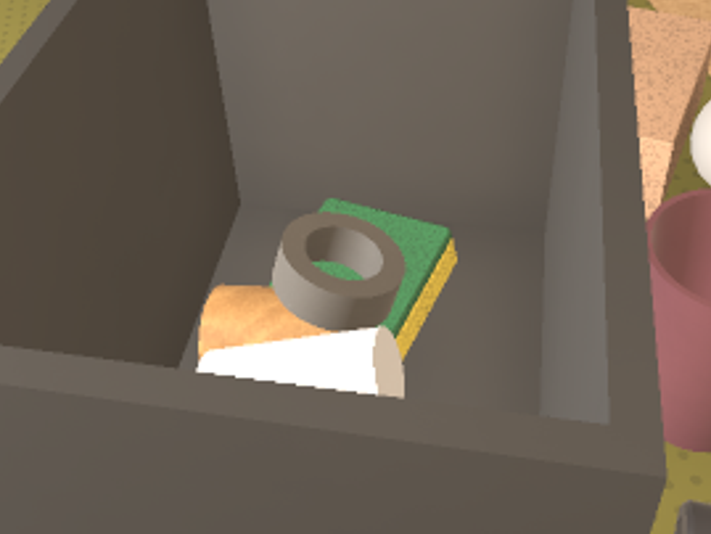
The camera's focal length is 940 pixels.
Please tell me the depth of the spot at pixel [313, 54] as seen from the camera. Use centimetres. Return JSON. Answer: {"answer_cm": 48.0}
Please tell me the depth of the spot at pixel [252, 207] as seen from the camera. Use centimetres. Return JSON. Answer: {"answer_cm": 56.7}
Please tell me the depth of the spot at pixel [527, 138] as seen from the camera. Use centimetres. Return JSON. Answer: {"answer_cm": 49.8}
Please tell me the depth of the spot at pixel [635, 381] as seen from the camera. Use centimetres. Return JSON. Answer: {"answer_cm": 20.5}
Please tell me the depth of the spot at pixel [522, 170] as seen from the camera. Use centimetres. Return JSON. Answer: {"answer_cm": 51.4}
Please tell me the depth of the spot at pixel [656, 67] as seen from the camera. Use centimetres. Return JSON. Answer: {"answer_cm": 55.4}
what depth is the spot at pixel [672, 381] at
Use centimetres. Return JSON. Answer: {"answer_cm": 41.7}
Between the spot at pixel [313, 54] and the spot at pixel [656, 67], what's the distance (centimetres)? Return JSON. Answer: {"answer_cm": 21.1}
